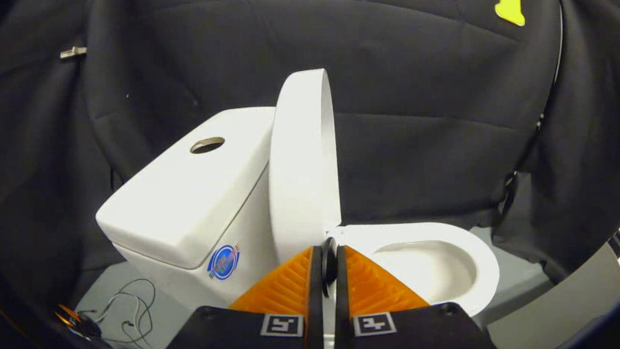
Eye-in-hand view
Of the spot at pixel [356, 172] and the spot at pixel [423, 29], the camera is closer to the spot at pixel [423, 29].
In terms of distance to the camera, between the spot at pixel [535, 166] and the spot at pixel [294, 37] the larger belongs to the spot at pixel [535, 166].
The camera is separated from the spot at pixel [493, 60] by 22.2 inches.
